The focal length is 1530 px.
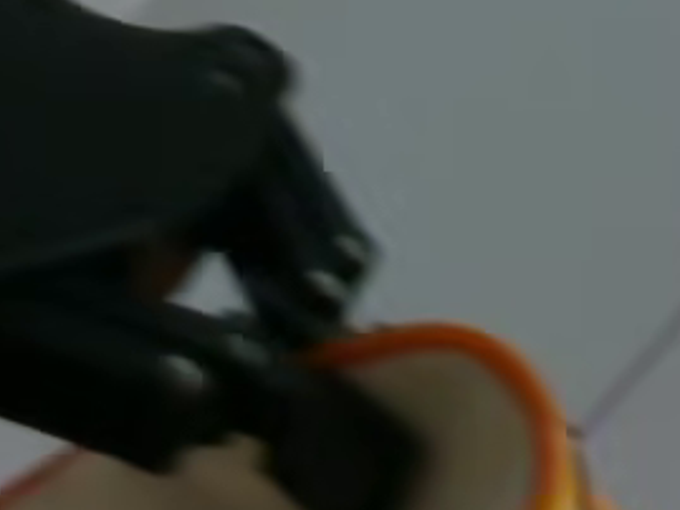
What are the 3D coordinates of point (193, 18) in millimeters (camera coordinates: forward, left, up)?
(871, 84, 136)

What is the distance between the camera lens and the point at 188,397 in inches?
7.71

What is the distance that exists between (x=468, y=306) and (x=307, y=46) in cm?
20.1

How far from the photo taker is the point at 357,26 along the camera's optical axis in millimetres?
817

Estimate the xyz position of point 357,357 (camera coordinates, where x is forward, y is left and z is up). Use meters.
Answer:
(0.233, -0.003, -0.015)

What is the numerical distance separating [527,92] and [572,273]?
0.355ft

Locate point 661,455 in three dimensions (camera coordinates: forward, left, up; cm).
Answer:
(62.7, -12.9, -8.1)

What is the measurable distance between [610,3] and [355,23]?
0.466 feet

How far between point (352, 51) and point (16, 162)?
0.612 m

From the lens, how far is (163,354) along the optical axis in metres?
0.197

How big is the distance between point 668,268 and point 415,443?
1.507ft

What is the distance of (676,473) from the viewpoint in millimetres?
621

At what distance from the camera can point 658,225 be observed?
2.232 ft

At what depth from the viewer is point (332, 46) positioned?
816mm

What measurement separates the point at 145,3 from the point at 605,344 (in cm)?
37.8

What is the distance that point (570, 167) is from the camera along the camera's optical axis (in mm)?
714

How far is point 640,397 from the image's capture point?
64.2 cm

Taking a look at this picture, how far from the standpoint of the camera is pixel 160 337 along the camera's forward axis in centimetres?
19.9
